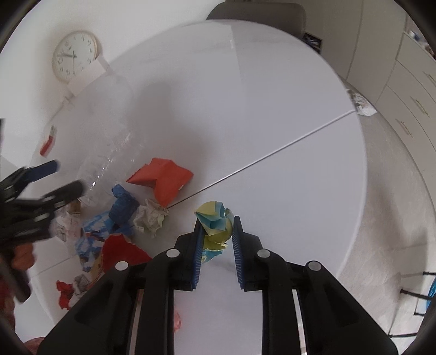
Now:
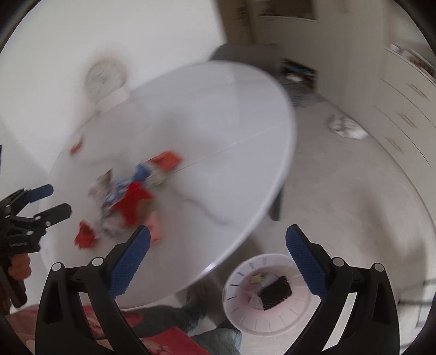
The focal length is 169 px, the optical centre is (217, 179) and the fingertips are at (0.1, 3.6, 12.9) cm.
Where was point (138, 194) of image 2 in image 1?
[123, 252]
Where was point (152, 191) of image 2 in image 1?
[146, 242]
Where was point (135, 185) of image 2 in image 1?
[115, 238]
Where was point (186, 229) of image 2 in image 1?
[219, 308]
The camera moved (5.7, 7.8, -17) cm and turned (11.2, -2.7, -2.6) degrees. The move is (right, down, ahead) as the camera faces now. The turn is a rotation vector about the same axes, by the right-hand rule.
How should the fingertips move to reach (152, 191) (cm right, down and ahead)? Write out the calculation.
In image 1: (146, 242)
Lens distortion: significant, but it mostly cancels in the depth
Corrected for the turn = (146, 242) rotated by (-11.2, 2.7, 2.6) degrees = (145, 278)
Shift in y = 278 - 191 = 87 px
Pixels from centre = 278 - 179 = 99 px
Depth = (focal length * move down - pixels from centre * move ahead) / shift = (169 * 7.8 - 99 * (-17)) / 87 = (1318.2 - (-1683)) / 87 = 3001.2 / 87 = 34.5 cm
Right of the camera ≈ -14.1 cm
Down from the camera ≈ 2.5 cm
Offset = (right, down, depth) - fingertips = (-14.1, 2.5, 34.5) - (0.1, 3.6, 12.9) = (-14.2, -1.1, 21.6) cm
Is that point where the fingertips would close? no
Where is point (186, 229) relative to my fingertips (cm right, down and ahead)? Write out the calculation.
In image 1: (219, 308)
Lens distortion: too large to triangulate
Depth ≈ 28.0 cm
Right of the camera ≈ -5.3 cm
Down from the camera ≈ 8.5 cm
Offset = (right, down, depth) - fingertips = (-5.3, 8.5, 28.0) - (0.1, 3.6, 12.9) = (-5.4, 4.9, 15.1) cm
Is that point where the fingertips would close? no
